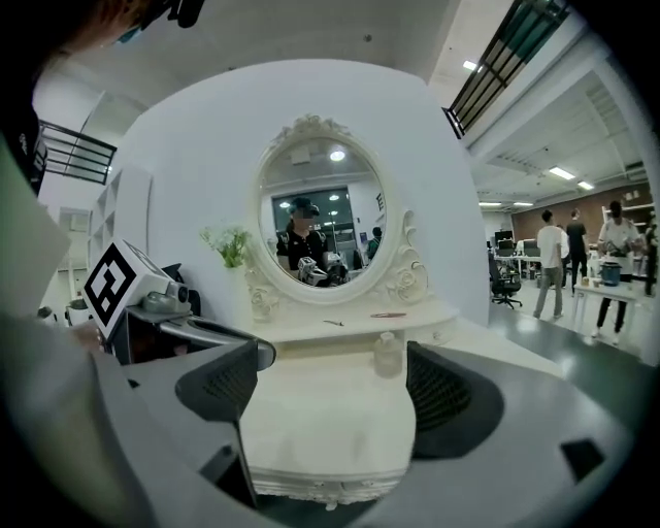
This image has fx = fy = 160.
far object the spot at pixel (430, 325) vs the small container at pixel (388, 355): spot at pixel (430, 325)
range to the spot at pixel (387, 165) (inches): 18.9
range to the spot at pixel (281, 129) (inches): 19.5
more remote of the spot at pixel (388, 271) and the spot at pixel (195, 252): spot at pixel (195, 252)
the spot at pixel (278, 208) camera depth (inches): 21.1
